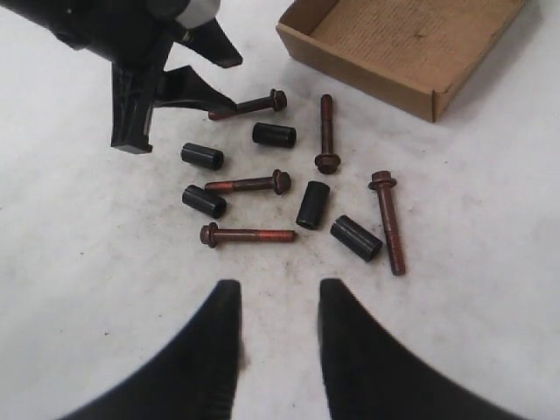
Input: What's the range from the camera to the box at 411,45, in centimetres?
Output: around 36 centimetres
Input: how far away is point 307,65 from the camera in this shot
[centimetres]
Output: around 39 centimetres
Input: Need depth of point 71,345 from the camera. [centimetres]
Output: around 35 centimetres
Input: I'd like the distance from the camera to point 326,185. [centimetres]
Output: around 32 centimetres
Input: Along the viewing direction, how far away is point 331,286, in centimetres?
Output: around 11 centimetres
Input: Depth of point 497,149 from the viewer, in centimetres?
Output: around 31 centimetres
